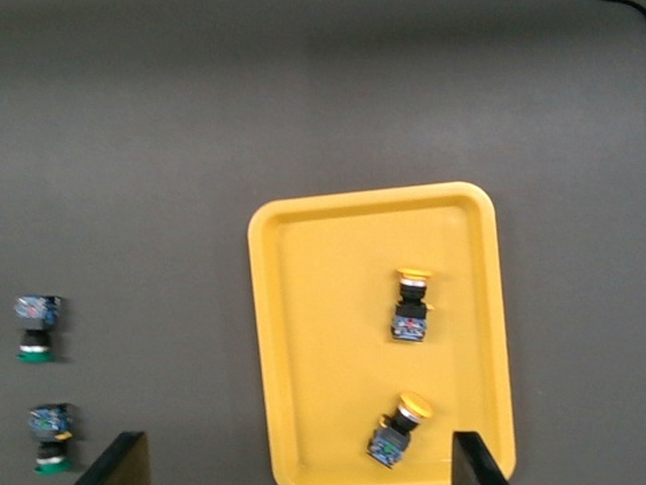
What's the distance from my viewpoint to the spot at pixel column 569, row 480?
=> roughly 22.1 inches
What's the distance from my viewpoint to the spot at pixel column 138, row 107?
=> roughly 24.1 inches
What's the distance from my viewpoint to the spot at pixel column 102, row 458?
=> roughly 5.1 inches
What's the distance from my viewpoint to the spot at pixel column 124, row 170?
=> roughly 24.2 inches
